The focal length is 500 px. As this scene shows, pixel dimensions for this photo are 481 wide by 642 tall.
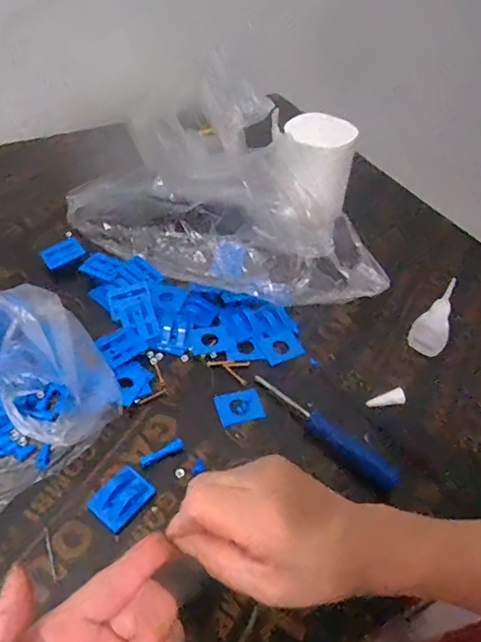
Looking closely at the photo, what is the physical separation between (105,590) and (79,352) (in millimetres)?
241

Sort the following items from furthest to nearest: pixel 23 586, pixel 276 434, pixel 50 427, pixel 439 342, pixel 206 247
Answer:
pixel 206 247 → pixel 439 342 → pixel 276 434 → pixel 50 427 → pixel 23 586

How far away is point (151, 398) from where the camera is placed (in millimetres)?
468

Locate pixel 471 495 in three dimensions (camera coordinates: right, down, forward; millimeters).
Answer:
(194, 146, 421)

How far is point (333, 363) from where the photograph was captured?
51.5 centimetres

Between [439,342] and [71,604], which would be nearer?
[71,604]

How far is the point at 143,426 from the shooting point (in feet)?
1.48

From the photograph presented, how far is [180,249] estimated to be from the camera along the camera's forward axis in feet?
2.00

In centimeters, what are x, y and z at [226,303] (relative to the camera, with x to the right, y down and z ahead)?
(-1.5, -1.9, 54.1)

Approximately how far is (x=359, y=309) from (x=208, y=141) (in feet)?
1.30

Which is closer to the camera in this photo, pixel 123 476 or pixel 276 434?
pixel 123 476

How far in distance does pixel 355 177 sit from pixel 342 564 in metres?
0.68

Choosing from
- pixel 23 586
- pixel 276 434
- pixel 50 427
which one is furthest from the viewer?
pixel 276 434

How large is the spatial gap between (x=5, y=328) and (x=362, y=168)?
23.55 inches

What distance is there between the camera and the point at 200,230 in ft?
1.98

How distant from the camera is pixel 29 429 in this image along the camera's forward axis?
401 mm

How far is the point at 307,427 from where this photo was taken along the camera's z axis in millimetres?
456

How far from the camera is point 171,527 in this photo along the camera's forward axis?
0.29 m

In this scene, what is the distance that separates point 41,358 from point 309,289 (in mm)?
290

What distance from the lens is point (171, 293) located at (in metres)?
0.55

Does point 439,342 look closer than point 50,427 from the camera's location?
No

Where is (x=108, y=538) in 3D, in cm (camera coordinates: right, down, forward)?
(-10.0, 16.4, 38.0)

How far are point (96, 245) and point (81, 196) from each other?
0.263ft
